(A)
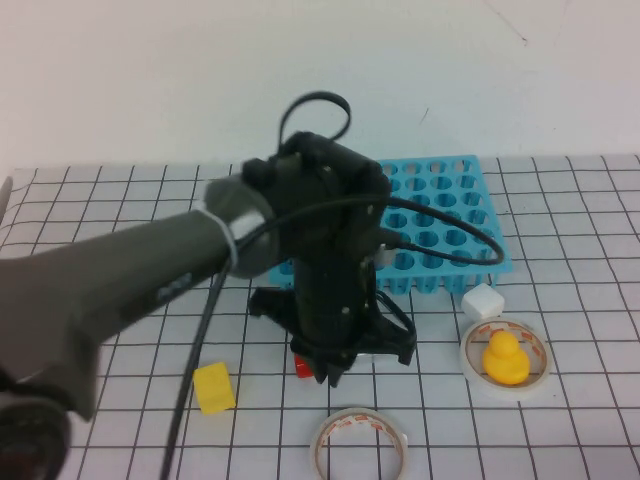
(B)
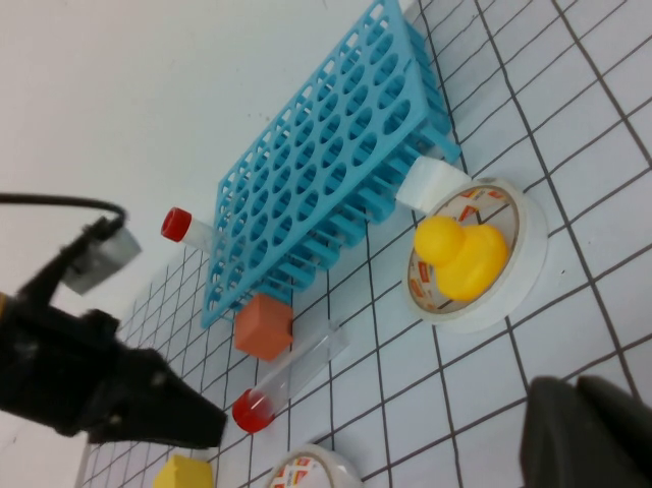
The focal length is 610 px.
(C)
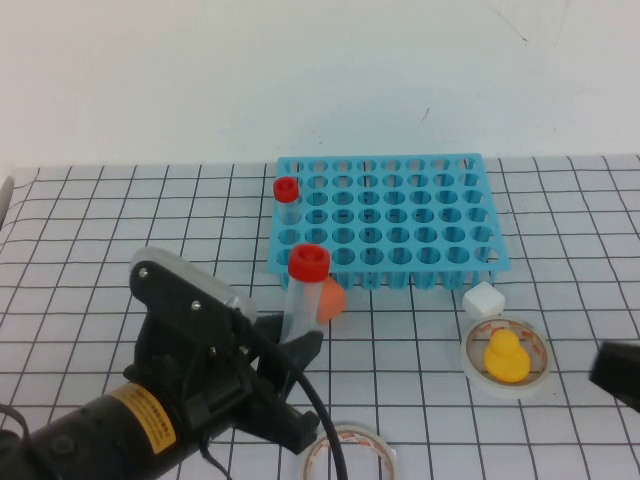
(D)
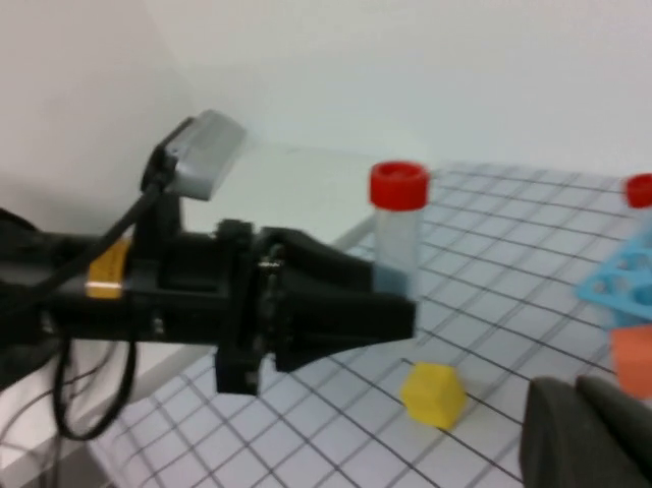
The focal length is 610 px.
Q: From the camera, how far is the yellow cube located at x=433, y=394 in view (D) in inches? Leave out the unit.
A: 18.0
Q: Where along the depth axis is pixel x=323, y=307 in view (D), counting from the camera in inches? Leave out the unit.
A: 12.4
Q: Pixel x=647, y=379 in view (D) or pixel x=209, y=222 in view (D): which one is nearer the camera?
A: pixel x=647, y=379 in view (D)
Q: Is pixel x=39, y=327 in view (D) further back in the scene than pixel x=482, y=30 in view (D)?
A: nope
